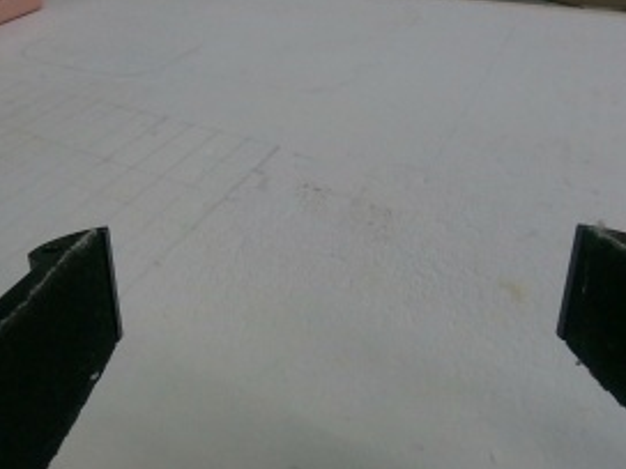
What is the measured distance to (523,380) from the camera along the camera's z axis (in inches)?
6.04

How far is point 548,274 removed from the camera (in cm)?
18.5

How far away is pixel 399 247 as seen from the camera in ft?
0.650

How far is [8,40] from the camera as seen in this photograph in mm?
409

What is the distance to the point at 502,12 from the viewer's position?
39.3cm

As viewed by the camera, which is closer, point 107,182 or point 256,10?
point 107,182

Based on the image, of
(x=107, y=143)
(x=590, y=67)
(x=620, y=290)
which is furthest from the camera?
(x=590, y=67)

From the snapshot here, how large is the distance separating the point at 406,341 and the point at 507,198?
0.091 metres

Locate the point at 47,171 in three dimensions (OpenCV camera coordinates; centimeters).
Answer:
(-13.8, -3.3, 25.1)

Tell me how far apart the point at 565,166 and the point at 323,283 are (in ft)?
0.432

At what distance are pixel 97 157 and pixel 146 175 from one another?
0.037 m

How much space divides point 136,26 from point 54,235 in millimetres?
275

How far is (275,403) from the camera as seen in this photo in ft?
0.490

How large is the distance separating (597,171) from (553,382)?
0.122 m

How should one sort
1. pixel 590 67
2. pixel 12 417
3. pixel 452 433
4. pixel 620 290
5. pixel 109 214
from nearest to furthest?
pixel 12 417
pixel 620 290
pixel 452 433
pixel 109 214
pixel 590 67

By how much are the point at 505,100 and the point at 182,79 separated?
0.658 feet

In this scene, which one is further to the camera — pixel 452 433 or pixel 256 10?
pixel 256 10

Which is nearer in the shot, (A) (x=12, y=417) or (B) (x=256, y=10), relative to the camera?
(A) (x=12, y=417)

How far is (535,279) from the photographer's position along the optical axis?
0.184 metres

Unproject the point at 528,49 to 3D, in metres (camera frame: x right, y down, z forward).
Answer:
(0.142, -0.123, 0.338)

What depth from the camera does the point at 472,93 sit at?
0.965ft

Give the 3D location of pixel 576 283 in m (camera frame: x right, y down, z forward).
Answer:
(0.047, 0.009, 0.092)

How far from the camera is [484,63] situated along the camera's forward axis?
0.324 meters
